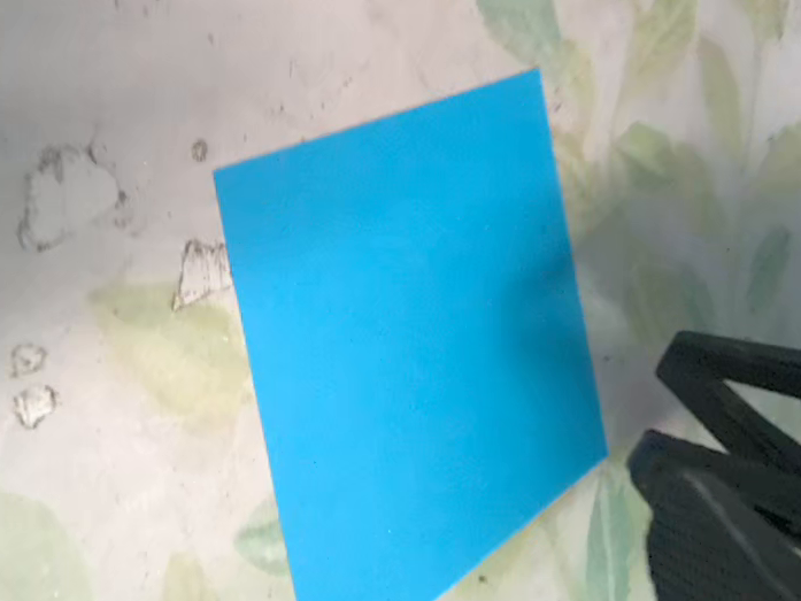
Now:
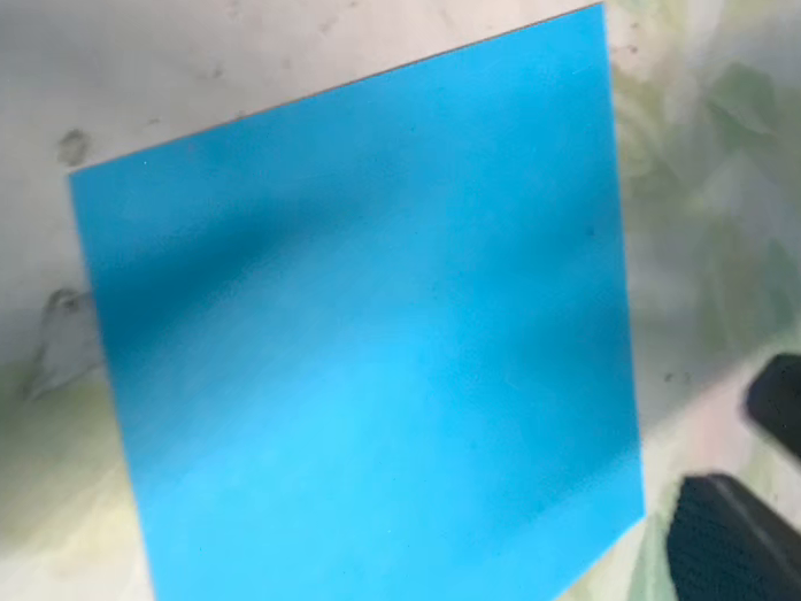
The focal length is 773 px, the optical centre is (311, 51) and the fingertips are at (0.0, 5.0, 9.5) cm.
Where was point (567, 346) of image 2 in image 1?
[532, 319]
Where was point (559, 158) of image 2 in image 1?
[514, 178]
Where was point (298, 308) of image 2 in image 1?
[344, 269]
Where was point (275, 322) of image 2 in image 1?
[330, 276]
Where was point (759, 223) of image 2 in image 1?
[668, 244]
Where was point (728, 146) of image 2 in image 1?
[636, 182]
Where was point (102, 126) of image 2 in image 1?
[216, 139]
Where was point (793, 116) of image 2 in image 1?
[688, 164]
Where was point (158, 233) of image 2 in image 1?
[262, 211]
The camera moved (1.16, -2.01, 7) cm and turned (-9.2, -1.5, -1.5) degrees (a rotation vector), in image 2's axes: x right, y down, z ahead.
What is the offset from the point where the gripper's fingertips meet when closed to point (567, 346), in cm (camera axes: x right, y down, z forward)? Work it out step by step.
Same point in image 1: (532, 319)
Lens distortion: small
Without the rotation = (532, 319) rotated by (9.2, 1.5, 1.5) degrees = (539, 193)
Disparity in y = 193 − 346 = -153 px
Pixels from centre = 193 − 51 = 142 px
Depth = (focal length × move down − pixels from centre × move ahead) ÷ disparity = (773 × (-2.01) − 142 × 7) ÷ (-153) = (-1553.73 − 994) ÷ (-153) = -2547.73 ÷ (-153) = 16.7 cm
Right of the camera ≈ 5.5 cm
Down from the camera ≈ 5.9 cm
From the fingertips = (right, down, depth) − fingertips = (5.5, 5.9, 16.7) − (0.0, 5.0, 9.5) = (5.5, 0.9, 7.2) cm
Between the fingers? no
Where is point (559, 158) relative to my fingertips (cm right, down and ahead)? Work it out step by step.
Same point in image 1: (514, 178)
Lens distortion: small
Without the rotation = (514, 178) rotated by (9.2, 1.5, 1.5) degrees = (531, 59)
Disparity in y = 59 − 158 = -99 px
Pixels from centre = 59 − 51 = 8 px
Depth = (focal length × move down − pixels from centre × move ahead) ÷ disparity = (773 × (-2.01) − 8 × 7) ÷ (-99) = (-1553.73 − 56) ÷ (-99) = -1609.73 ÷ (-99) = 16.3 cm
Right of the camera ≈ 5.2 cm
Down from the camera ≈ 2.1 cm
From the fingertips = (right, down, depth) − fingertips = (5.2, 2.1, 16.3) − (0.0, 5.0, 9.5) = (5.2, -2.9, 6.8) cm
Between the fingers? no
